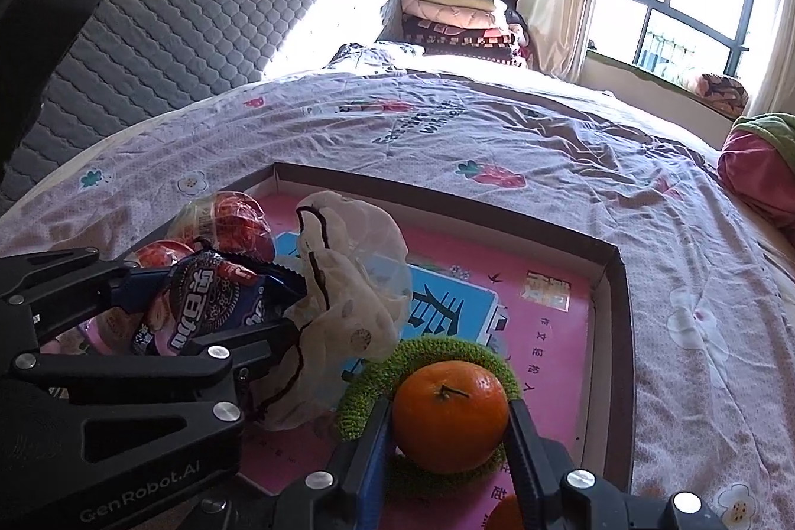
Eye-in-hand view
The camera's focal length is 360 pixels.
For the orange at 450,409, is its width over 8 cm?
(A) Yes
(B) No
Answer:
B
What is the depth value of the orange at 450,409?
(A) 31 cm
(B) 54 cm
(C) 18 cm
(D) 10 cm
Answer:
D
